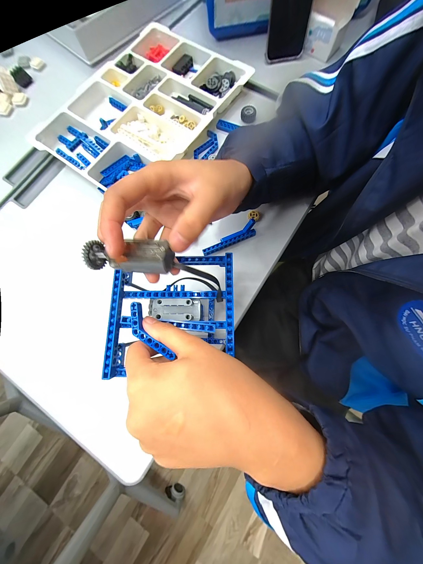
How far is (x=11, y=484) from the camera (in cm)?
78.3

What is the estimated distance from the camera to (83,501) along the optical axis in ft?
2.403

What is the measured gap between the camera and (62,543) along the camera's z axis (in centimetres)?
71.4

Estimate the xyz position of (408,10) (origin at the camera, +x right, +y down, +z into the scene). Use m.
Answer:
(0.171, -0.236, 0.163)

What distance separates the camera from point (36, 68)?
1.433 feet

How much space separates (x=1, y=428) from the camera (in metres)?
0.841

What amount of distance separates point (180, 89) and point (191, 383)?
0.532m

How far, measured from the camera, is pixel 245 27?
0.392m

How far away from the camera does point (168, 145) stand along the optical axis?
0.372 m

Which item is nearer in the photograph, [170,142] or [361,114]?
[361,114]

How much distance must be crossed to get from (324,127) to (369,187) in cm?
9.8

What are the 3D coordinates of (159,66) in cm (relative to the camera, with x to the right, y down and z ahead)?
(-10.8, -44.8, 38.9)

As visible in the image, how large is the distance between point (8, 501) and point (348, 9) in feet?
5.977

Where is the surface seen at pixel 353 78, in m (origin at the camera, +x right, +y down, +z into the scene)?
(0.153, -0.219, 0.202)

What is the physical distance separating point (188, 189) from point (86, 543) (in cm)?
79.7

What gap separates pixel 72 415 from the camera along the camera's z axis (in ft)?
0.921

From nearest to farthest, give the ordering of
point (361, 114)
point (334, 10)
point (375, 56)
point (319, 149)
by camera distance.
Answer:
point (375, 56), point (361, 114), point (319, 149), point (334, 10)

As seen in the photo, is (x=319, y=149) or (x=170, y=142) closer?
(x=319, y=149)

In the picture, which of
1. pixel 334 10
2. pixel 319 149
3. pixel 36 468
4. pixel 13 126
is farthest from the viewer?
pixel 36 468

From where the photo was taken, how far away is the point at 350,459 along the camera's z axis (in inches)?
4.98

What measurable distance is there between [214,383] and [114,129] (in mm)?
464

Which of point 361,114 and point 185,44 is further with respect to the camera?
point 185,44

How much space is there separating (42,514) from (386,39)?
1551 millimetres
